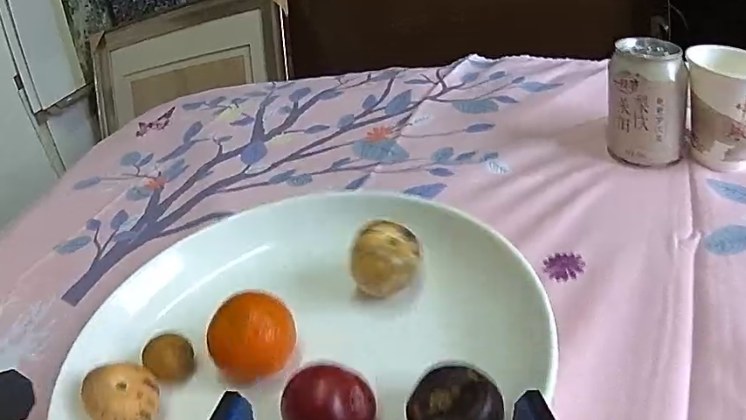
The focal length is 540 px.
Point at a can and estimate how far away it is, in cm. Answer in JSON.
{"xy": [645, 121], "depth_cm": 35.9}
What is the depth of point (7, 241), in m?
0.470
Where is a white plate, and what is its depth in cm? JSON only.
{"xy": [476, 306], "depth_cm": 27.4}
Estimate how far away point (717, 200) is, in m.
0.325
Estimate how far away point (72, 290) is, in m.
0.381
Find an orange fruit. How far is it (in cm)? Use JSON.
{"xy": [252, 326], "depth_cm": 25.2}
